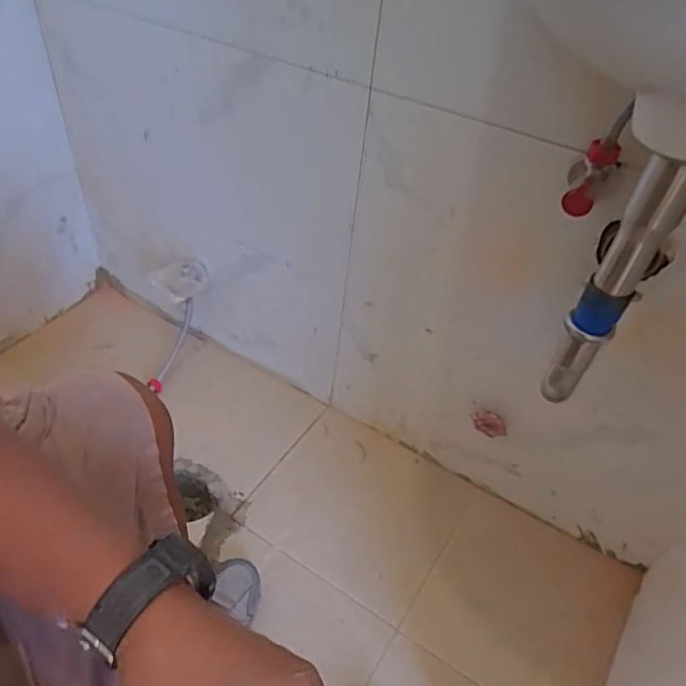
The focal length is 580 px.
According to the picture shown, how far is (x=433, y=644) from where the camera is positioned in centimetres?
77.8

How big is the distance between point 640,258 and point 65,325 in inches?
41.53

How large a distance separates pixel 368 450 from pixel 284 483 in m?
0.16

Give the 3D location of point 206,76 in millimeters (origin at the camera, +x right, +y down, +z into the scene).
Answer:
(-188, -361, 794)

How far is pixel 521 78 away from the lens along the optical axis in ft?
1.98

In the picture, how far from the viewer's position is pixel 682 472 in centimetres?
75.3

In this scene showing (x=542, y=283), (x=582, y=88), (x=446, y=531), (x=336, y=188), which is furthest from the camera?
(x=446, y=531)

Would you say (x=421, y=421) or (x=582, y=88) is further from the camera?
(x=421, y=421)

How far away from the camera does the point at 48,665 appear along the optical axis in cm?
36.8

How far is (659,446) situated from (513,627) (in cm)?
31.3

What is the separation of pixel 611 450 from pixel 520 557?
22.0 cm

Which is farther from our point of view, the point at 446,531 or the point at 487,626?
the point at 446,531

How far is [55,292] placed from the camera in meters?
1.14

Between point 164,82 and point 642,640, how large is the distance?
3.400 ft

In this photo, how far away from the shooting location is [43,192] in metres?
1.04

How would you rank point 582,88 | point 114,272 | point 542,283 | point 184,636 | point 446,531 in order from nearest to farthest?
point 184,636, point 582,88, point 542,283, point 446,531, point 114,272

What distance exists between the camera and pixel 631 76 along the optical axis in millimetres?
389

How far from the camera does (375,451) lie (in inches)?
39.58

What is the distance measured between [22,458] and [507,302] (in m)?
0.61

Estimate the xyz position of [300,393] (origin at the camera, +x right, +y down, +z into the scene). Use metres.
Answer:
(-0.082, 0.095, 1.076)

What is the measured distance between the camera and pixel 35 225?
106.8 centimetres

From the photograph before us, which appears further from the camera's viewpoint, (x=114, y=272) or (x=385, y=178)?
(x=114, y=272)

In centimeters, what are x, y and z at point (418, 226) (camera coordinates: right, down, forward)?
(9.4, -14.8, 75.8)
